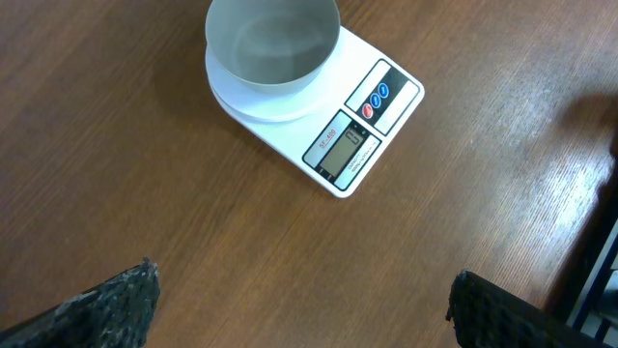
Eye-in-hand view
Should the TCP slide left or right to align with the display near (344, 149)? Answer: right
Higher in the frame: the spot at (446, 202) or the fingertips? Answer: the spot at (446, 202)
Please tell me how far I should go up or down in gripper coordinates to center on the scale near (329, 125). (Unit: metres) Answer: 0.024 metres down
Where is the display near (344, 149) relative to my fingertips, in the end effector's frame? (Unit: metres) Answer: 0.036 metres right; 0.046 metres down; 0.230 metres forward
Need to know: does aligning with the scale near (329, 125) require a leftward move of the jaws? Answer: nope
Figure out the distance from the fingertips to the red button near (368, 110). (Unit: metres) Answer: 0.262 metres
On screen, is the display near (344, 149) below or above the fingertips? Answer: above
